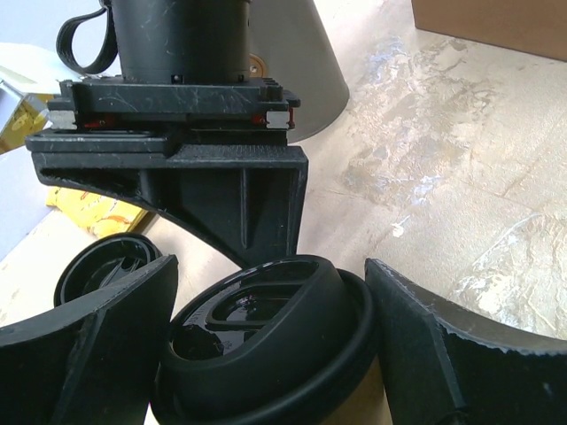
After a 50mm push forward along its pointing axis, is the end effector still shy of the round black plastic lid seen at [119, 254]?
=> Yes.
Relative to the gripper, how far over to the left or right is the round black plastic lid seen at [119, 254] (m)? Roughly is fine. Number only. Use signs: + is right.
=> -0.15
